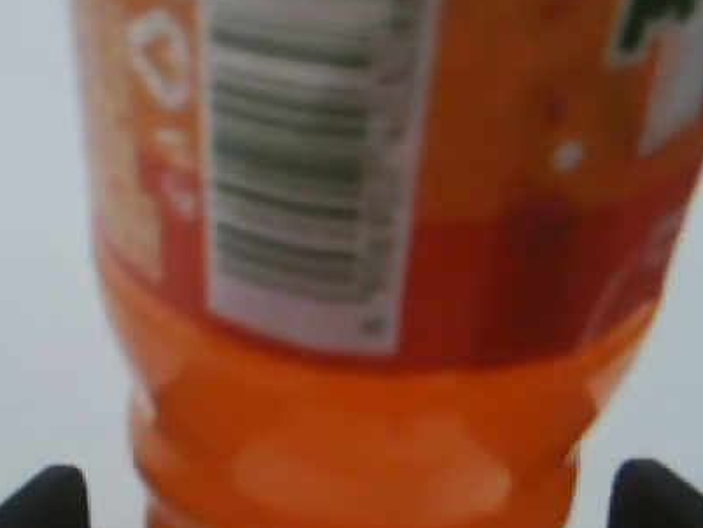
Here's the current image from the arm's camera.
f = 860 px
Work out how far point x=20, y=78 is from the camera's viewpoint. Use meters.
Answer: Roughly 0.367 m
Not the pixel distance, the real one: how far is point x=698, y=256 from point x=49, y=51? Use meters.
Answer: Roughly 0.286 m
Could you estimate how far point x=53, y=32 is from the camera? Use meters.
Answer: Roughly 0.404 m
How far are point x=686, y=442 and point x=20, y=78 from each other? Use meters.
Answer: Roughly 0.297 m
